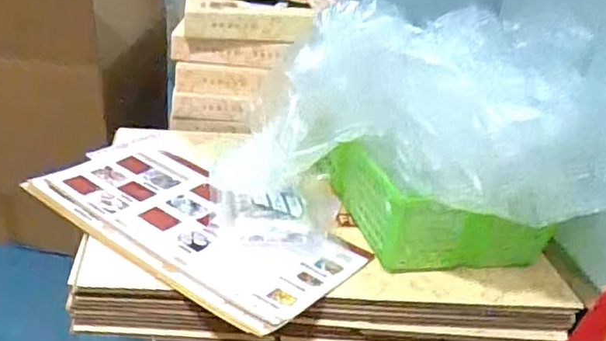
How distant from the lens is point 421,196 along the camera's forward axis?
0.644 metres

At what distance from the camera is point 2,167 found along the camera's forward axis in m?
1.302

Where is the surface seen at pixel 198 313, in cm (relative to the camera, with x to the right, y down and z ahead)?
(-11.1, 15.2, 62.8)

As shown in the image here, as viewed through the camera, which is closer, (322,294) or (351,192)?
(322,294)

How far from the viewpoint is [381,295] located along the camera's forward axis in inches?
26.00

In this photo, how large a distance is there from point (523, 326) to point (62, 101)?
2.970 feet

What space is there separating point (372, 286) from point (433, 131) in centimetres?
17.5

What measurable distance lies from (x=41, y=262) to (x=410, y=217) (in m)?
0.976

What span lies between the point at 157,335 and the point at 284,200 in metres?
0.218

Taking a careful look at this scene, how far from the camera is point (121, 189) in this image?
764 mm

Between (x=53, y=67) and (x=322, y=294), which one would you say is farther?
(x=53, y=67)

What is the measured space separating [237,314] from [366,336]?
0.541ft

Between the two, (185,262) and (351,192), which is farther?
(351,192)

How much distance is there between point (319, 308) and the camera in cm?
64.6

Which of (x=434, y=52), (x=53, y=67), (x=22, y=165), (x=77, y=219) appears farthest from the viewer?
(x=22, y=165)

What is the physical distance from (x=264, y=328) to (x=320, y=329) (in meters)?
0.105

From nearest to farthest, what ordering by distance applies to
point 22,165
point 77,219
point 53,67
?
point 77,219
point 53,67
point 22,165

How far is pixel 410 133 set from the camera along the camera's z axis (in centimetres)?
64.8

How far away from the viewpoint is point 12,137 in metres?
1.250

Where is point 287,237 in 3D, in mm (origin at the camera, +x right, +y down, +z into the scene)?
(-18, 76, 694)

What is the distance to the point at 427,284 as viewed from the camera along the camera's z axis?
696 mm

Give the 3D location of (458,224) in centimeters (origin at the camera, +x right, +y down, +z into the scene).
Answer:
(15.6, 5.7, 66.0)

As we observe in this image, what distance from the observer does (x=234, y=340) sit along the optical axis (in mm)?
650
